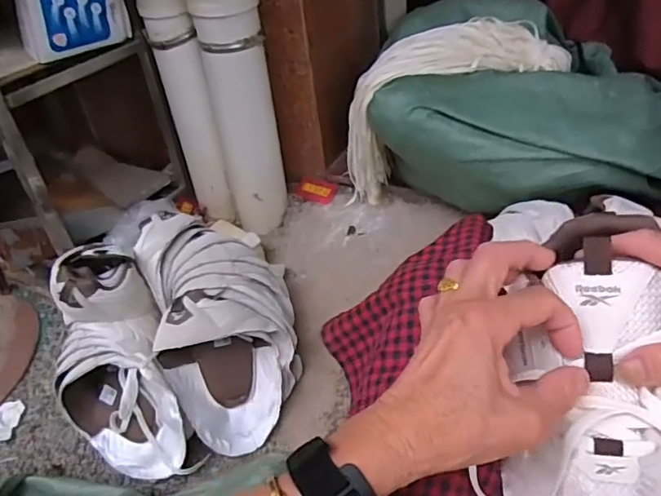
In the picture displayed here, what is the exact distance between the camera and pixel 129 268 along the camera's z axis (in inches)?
35.60

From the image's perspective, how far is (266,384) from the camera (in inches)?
33.97

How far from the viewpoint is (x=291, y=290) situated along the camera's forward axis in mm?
1036

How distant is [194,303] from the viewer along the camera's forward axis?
84.3cm

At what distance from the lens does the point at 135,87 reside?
143.3cm

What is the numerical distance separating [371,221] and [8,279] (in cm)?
75.4

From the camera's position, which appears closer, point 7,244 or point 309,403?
point 309,403

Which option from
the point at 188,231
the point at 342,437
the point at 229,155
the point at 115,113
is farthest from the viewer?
the point at 115,113

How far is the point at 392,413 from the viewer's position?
0.951ft

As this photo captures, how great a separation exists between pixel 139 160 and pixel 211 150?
0.51m

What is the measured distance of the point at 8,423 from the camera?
0.93m

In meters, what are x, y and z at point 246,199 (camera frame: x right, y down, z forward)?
(-0.171, -0.098, 1.117)

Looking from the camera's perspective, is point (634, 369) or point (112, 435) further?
point (112, 435)

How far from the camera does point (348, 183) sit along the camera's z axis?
3.816 feet

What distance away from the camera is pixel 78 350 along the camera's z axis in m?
0.87

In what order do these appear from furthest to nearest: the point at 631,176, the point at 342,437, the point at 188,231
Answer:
the point at 188,231 > the point at 631,176 > the point at 342,437

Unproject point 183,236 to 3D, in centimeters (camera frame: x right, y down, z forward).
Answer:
(-25.5, -1.9, 95.4)

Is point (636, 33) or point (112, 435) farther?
point (636, 33)

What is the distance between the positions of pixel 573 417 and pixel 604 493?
0.04 metres

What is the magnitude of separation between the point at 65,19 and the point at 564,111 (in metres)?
0.84

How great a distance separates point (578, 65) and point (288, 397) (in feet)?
2.81

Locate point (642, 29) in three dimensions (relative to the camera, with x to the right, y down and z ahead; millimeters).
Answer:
(621, -434, 1098)

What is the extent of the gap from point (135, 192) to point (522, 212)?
0.84 meters
